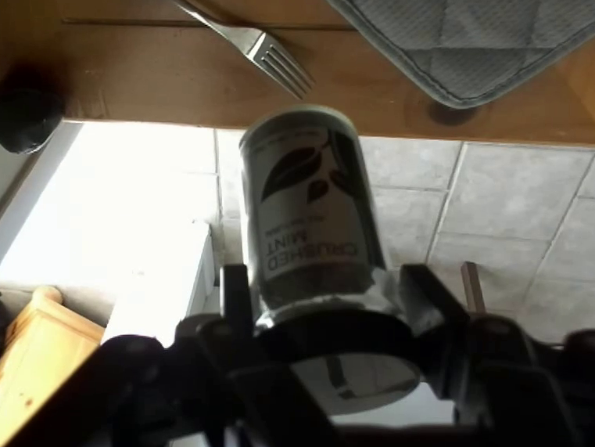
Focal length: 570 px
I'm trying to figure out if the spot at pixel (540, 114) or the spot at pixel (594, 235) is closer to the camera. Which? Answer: The spot at pixel (540, 114) and the spot at pixel (594, 235) differ in depth, and the closer of them is the spot at pixel (540, 114).
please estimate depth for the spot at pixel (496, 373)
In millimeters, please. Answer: The spot at pixel (496, 373) sits 106 mm from the camera.
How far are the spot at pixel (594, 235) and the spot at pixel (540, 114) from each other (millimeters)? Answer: A straight line from the spot at pixel (594, 235) to the spot at pixel (540, 114) would be 1370 mm long.
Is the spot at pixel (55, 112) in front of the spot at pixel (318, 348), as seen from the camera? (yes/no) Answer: no
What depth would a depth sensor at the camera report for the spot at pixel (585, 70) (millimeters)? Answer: The distance from the camera to the spot at pixel (585, 70) is 387 mm.
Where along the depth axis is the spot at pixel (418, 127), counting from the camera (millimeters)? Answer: In this image, the depth of the spot at pixel (418, 127) is roughly 422 mm.
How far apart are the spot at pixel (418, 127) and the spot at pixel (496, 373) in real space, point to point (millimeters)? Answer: Straight-line distance, the spot at pixel (418, 127) to the spot at pixel (496, 373): 333 mm.
